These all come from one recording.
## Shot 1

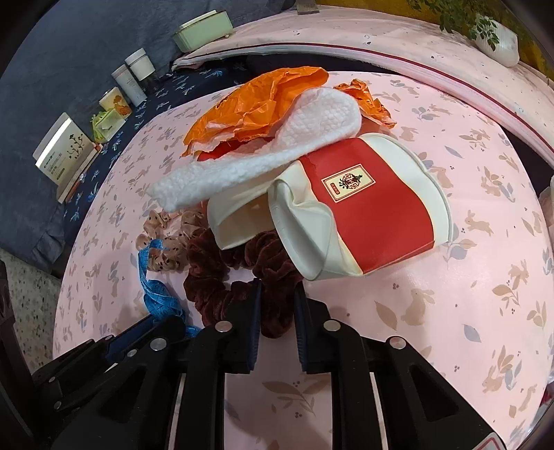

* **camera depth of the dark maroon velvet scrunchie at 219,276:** 0.13 meters.
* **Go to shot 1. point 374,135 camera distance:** 0.11 meters.
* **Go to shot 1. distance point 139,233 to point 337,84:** 0.30 meters.
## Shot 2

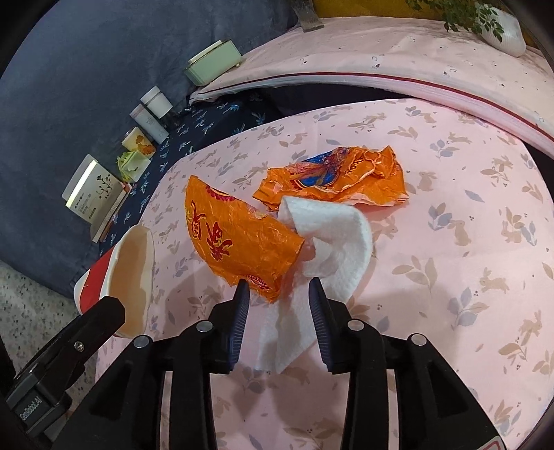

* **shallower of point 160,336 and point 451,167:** Point 451,167.
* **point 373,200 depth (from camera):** 0.14 meters.
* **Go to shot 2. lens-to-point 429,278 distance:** 0.12 meters.
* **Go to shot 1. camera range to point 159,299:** 0.13 meters.
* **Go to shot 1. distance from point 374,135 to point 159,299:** 0.18 meters.
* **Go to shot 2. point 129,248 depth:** 0.12 meters.
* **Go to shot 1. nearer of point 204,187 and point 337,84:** Point 204,187.
